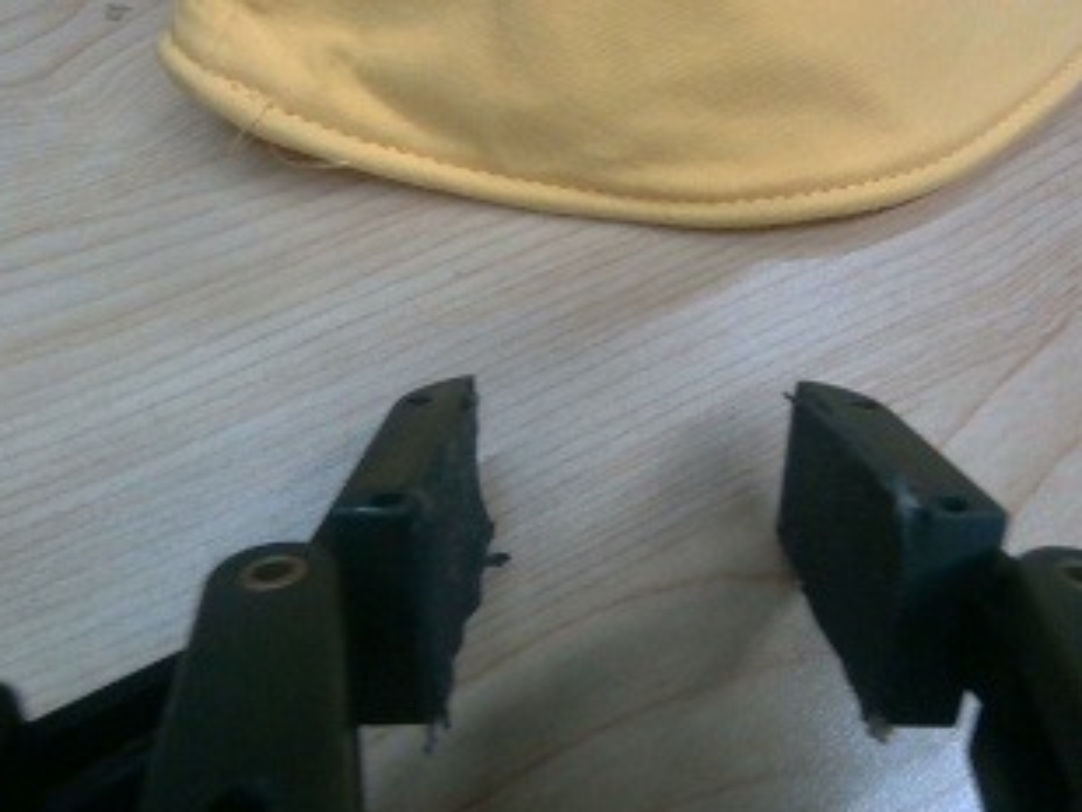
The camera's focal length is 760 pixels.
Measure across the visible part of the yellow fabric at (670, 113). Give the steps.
Actual size ≈ 13.9 cm
Edge pixels: (222, 113), (1045, 113)
Size in the image = 1045 - 222 = 823 px
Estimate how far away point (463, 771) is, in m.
0.10
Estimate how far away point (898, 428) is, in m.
0.08
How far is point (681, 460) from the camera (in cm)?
11.4
